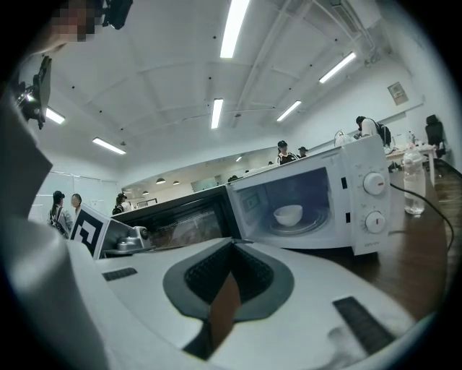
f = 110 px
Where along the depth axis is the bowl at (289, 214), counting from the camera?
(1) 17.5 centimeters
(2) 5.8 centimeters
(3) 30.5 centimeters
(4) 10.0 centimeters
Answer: (3)
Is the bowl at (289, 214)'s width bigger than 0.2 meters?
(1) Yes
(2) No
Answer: (2)
